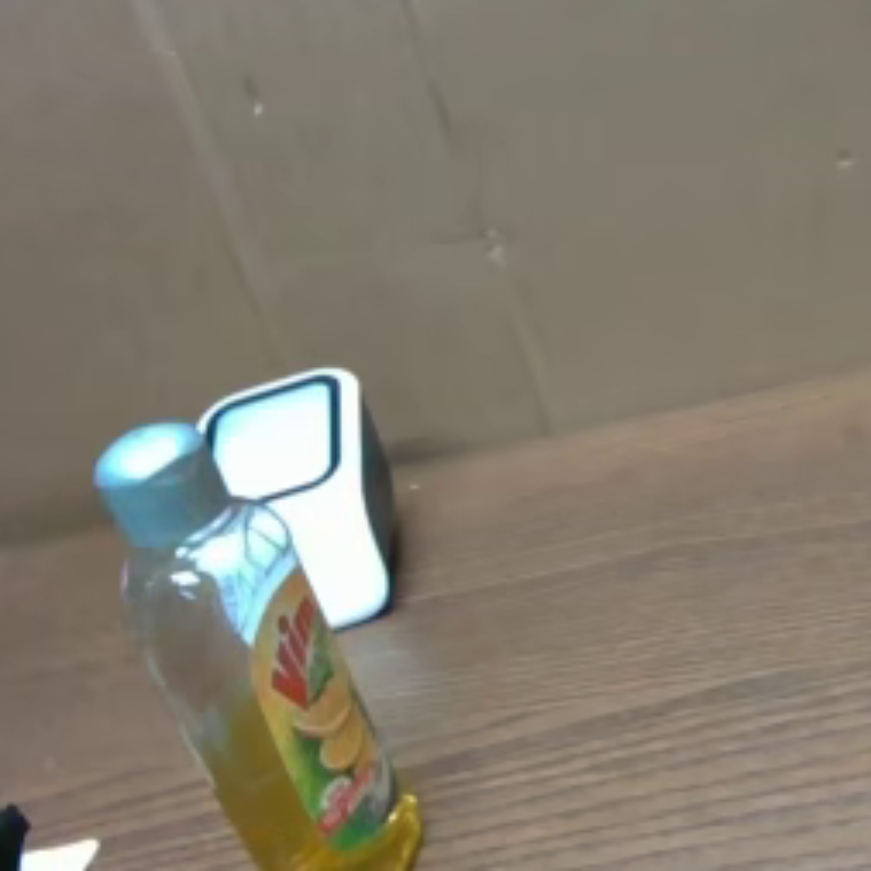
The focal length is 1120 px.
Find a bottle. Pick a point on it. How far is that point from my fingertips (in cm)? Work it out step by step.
Where the fingertips would meet: at (603, 855), depth ≈ 9.5 cm
Bottle: at (228, 628), depth ≈ 31.4 cm
Ahead = object depth − fingertip depth = 31.4 − 9.5 = 21.9 cm
Right of the fingertips ≈ -10.6 cm
Down from the fingertips ≈ 1.7 cm
Total distance = √(ahead² + right² + down²) = √(21.9² + (-10.6)² + 1.7²) = 24.4 cm
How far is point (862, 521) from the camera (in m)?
0.48
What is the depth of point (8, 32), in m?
0.59
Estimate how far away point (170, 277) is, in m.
0.65
